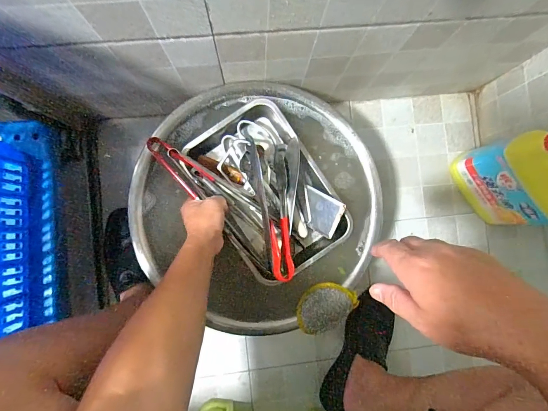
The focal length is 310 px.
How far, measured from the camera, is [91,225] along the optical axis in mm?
667

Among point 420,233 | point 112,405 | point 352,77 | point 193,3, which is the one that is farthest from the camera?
point 420,233

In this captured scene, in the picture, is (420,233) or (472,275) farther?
(420,233)

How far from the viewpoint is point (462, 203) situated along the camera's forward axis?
0.741 m

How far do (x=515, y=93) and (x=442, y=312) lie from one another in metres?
0.636

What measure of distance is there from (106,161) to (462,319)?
72.2 centimetres

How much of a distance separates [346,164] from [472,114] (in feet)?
1.340

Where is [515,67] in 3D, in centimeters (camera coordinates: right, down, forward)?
(49.6, -28.5, 63.1)

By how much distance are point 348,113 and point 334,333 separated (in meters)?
0.520

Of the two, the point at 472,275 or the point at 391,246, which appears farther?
the point at 391,246

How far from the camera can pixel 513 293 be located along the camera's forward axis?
8.73 inches

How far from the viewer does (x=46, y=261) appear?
1.663 feet

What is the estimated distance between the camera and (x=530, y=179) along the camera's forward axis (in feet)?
1.836

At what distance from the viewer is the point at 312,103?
587mm

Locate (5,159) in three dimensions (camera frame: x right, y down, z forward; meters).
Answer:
(-0.400, -0.068, 0.458)

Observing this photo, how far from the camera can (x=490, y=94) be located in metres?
0.706

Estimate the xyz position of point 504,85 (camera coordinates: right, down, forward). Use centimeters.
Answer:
(50.1, -26.1, 66.5)

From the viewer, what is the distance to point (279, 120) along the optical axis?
57.0cm

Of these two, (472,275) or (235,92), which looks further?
(235,92)

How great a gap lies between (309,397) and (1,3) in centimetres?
83.9

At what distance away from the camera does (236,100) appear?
1.916ft

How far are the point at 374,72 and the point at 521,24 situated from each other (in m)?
0.227

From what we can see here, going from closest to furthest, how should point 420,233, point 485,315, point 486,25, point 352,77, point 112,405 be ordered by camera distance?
point 485,315, point 112,405, point 486,25, point 352,77, point 420,233
